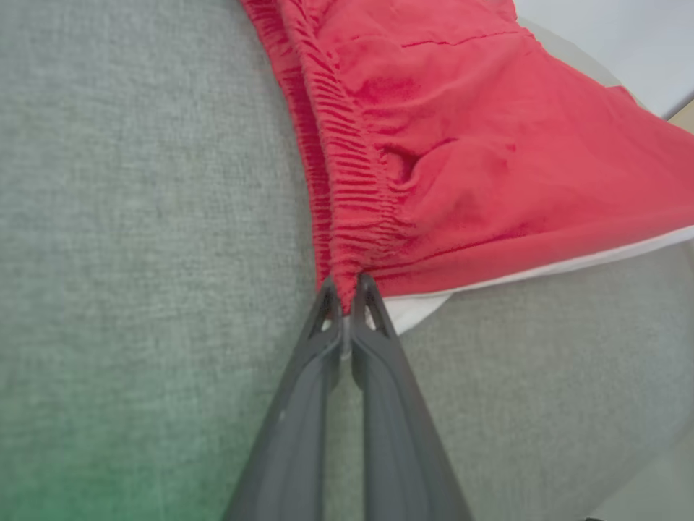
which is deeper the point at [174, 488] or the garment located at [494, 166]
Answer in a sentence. Comparing the point at [174, 488] with the garment located at [494, 166], the object at greater depth is the garment located at [494, 166].
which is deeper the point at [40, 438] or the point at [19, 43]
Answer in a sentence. Comparing the point at [40, 438] with the point at [19, 43], the object at greater depth is the point at [19, 43].
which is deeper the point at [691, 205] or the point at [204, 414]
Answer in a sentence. Comparing the point at [691, 205] with the point at [204, 414], the object at greater depth is the point at [691, 205].
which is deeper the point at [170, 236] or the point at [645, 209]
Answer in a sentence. Comparing the point at [170, 236] with the point at [645, 209], the object at greater depth is the point at [645, 209].
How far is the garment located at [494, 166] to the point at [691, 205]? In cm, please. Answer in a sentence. Between the garment located at [494, 166] and the point at [691, 205], the distance is 16.8 centimeters.
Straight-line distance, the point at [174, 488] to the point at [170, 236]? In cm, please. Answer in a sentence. The straight-line distance between the point at [174, 488] and the point at [170, 236] is 5.8 centimeters.
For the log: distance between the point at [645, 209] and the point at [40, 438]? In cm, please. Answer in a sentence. The straight-line distance between the point at [645, 209] and the point at [40, 438] is 27.5 centimeters.
